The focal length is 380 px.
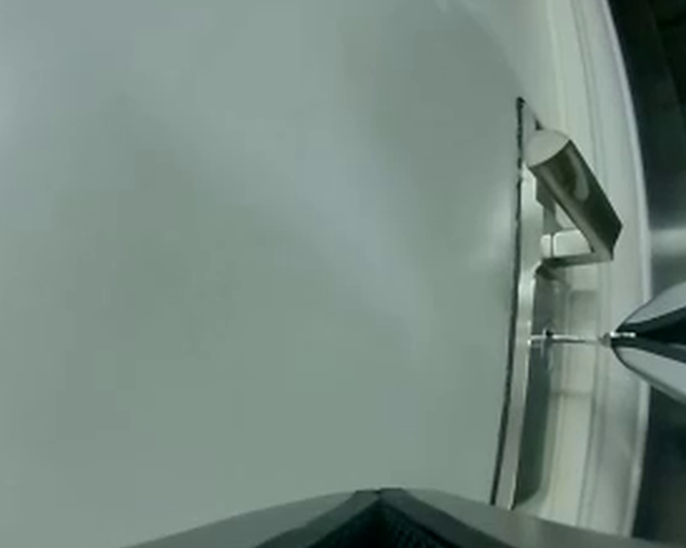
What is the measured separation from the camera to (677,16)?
589 millimetres

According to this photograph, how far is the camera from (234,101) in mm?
138

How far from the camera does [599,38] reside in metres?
0.39

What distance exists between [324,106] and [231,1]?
2.37 inches

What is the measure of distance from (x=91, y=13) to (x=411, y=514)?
187 millimetres

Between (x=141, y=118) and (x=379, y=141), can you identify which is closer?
(x=141, y=118)

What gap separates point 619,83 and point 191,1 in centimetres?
48.7

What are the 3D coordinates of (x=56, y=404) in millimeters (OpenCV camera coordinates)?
(-84, 36, 92)

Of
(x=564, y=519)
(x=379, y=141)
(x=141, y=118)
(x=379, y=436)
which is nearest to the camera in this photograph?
(x=141, y=118)

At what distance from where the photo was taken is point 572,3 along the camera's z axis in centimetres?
38.0

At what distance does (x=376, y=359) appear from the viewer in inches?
6.57

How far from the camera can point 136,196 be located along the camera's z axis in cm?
11.4

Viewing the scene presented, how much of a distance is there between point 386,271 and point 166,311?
9.9 cm

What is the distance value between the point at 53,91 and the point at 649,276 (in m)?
0.47

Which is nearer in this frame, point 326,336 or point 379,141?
point 326,336

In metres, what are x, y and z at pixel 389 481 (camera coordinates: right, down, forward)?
(0.021, 0.099, 0.162)

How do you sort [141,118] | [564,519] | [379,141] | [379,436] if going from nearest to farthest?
[141,118]
[379,436]
[379,141]
[564,519]

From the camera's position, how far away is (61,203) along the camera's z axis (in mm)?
100

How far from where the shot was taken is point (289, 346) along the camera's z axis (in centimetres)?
14.1

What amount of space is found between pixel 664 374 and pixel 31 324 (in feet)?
0.93

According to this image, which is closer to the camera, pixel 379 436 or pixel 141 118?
pixel 141 118

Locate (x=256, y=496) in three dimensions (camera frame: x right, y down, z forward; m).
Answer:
(-0.033, 0.081, 0.124)

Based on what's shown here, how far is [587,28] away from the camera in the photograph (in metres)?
0.38
